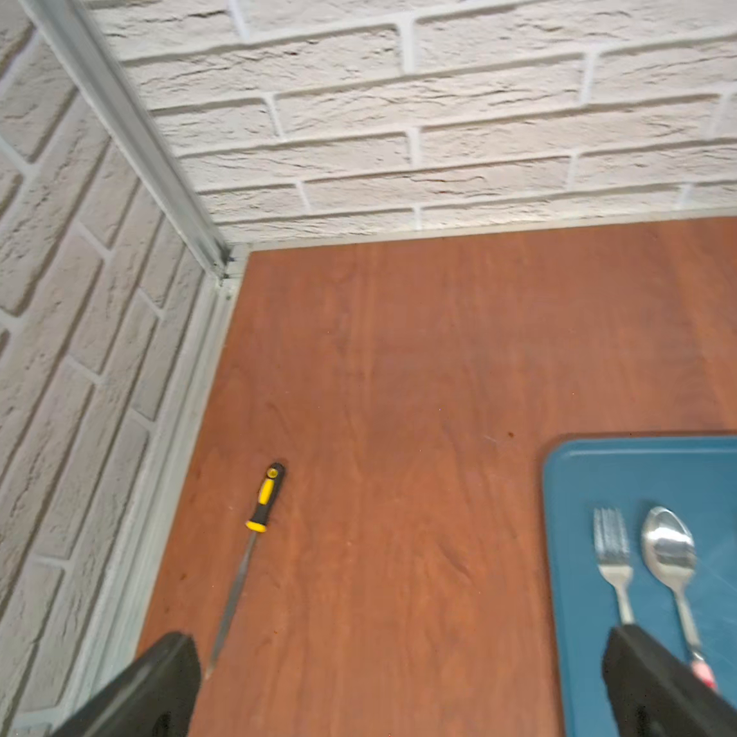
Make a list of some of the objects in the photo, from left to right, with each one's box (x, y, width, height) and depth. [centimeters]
- yellow black screwdriver: [205, 462, 81, 218]; 42.1 cm
- silver fork: [594, 508, 40, 116]; 35.6 cm
- silver spoon: [642, 506, 75, 183]; 34.5 cm

